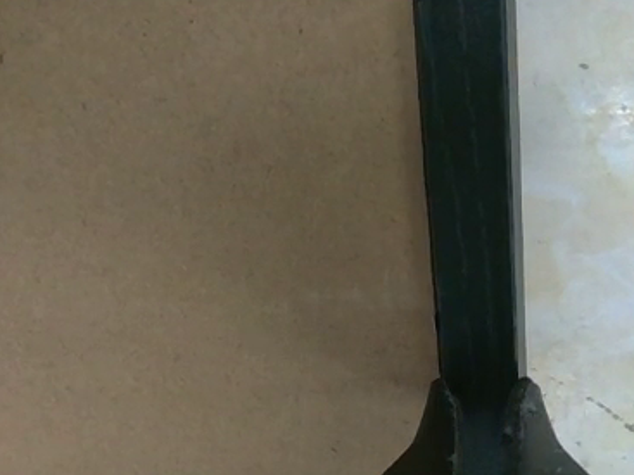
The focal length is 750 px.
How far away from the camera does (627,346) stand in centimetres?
19.8

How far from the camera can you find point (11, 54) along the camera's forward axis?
0.614 ft

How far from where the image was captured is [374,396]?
0.632ft

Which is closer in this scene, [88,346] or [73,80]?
[73,80]

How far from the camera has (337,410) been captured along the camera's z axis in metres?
0.20

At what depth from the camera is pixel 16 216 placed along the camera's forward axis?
0.20 meters

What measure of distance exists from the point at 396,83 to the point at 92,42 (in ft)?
0.22

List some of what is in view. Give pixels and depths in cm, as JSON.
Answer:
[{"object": "board", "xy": [94, 237], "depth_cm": 19.7}]

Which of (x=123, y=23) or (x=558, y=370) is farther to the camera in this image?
(x=558, y=370)

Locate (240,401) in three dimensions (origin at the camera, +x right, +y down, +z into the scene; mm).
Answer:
(-19, 43, 202)

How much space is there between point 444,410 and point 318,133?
0.254 ft

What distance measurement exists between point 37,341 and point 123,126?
64 millimetres

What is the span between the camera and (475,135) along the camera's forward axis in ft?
0.43

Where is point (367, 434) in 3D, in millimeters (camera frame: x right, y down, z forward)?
(13, 52, 196)

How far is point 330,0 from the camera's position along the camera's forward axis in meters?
0.17

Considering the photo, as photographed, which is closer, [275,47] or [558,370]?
[275,47]

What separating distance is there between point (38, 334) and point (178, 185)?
0.06 metres

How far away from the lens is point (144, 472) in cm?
21.7
